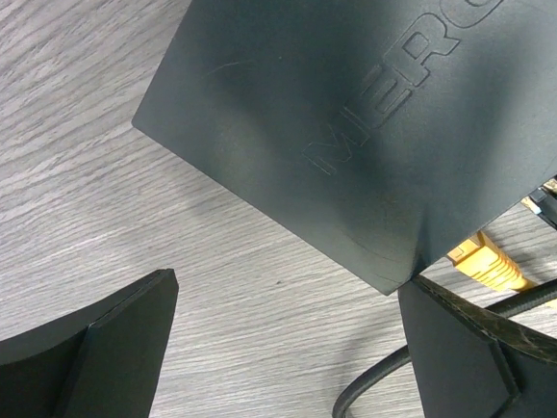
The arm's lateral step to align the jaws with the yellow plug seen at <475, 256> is 67 mm to the right.
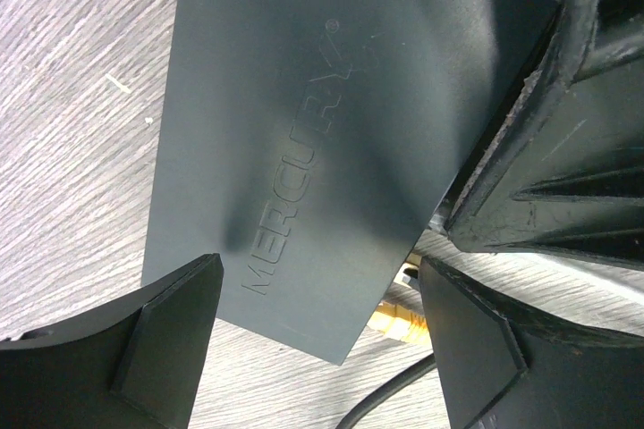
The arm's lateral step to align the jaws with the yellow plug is 33 mm to the right.
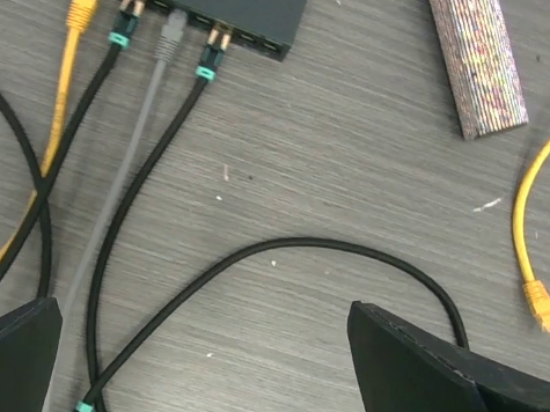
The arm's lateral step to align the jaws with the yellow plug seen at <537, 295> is 225 mm to the right.
